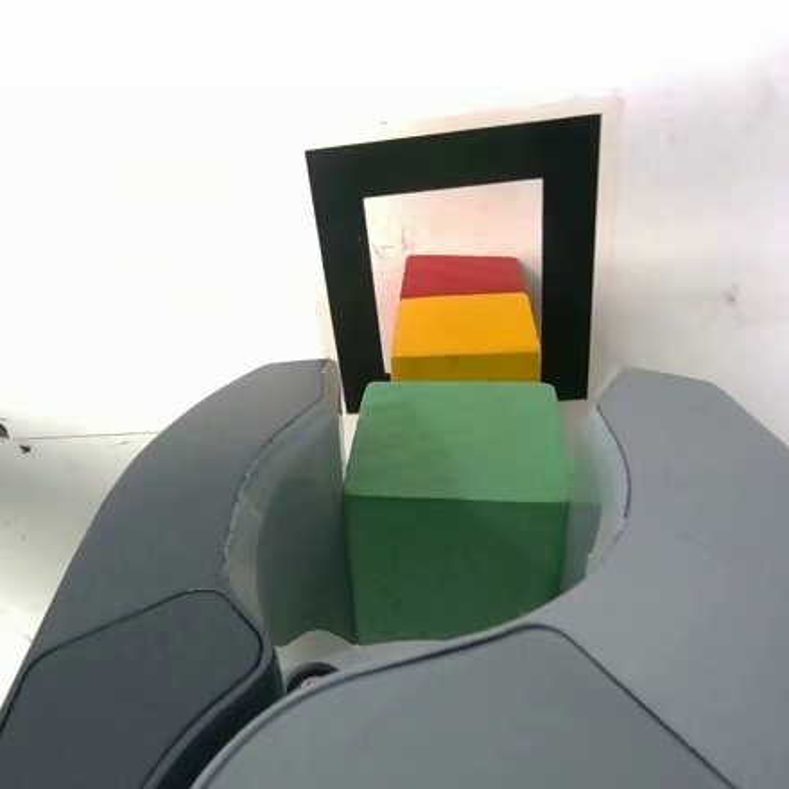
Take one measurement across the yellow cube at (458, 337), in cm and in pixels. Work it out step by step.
Physical span: about 4.0 cm
Edge pixels: (393, 337), (537, 337)
Apparent span = 537 - 393 = 144 px
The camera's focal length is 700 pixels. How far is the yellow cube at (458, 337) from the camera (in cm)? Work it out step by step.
Distance from the camera = focal length * physical span / apparent span = 700 * 4.0 / 144 = 19.4 cm
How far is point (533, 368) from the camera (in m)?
0.19
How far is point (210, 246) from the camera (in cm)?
26.2
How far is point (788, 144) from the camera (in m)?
0.22
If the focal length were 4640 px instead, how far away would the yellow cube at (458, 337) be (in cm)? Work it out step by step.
Distance from the camera = focal length * physical span / apparent span = 4640 * 4.0 / 144 = 128.9 cm
